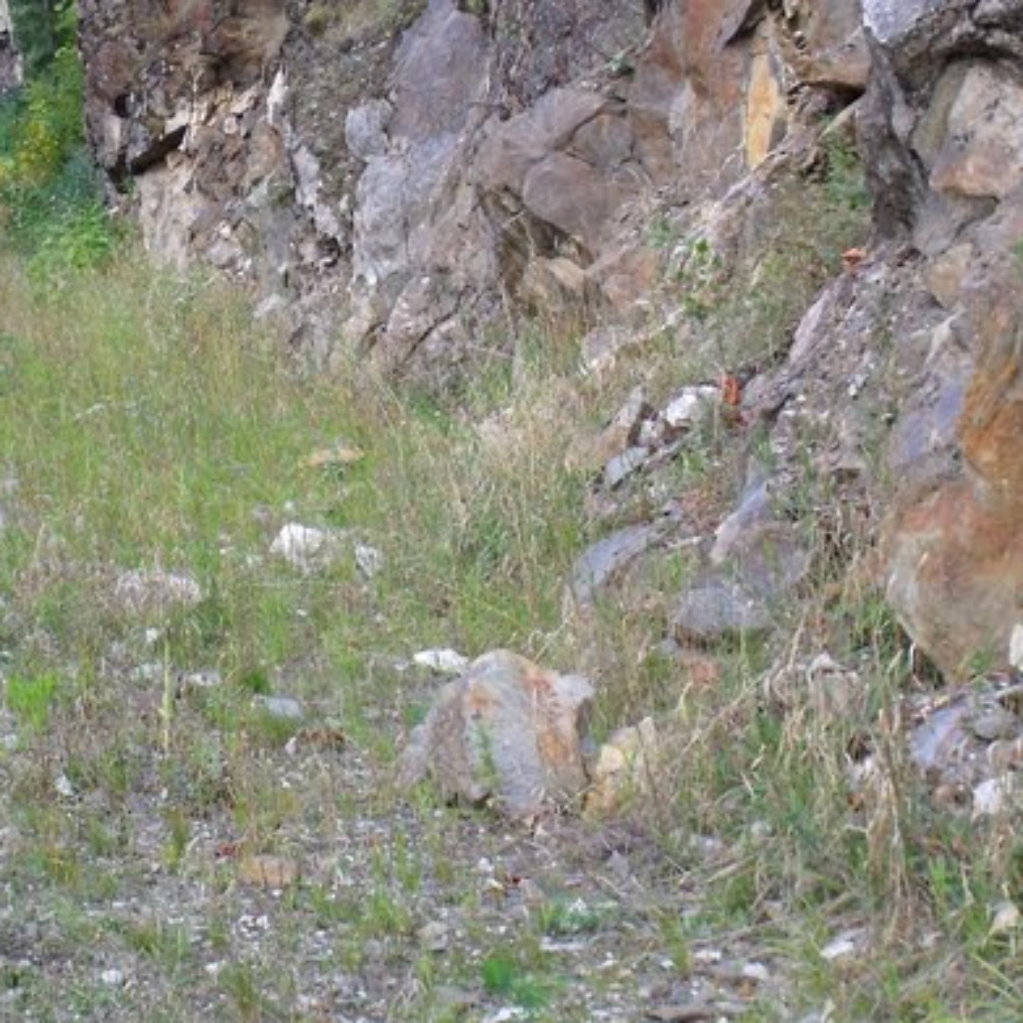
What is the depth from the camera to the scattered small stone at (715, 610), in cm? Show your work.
Opposite edges: (669, 615), (773, 615)
Physical size across the line of sight ≈ 25.7 cm
Apparent size = 773 - 669 = 104 px
Focal length ≈ 1870 px
Distance = focal length · physical size / apparent size = 1870 · 25.7 / 104 = 462.1 cm
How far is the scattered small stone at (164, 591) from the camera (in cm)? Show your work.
Opposite edges: (114, 592), (203, 592)
Physical size across the line of sight ≈ 27.3 cm
Apparent size = 203 - 114 = 89 px
Distance = focal length · physical size / apparent size = 1870 · 27.3 / 89 = 573.6 cm
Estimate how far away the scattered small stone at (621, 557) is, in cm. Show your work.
Opposite edges: (574, 597), (658, 524)
Physical size across the line of sight ≈ 32.2 cm
Apparent size = √((658 - 574)² + (597 - 524)²) = 111 px
Distance = focal length · physical size / apparent size = 1870 · 32.2 / 111 = 542.5 cm
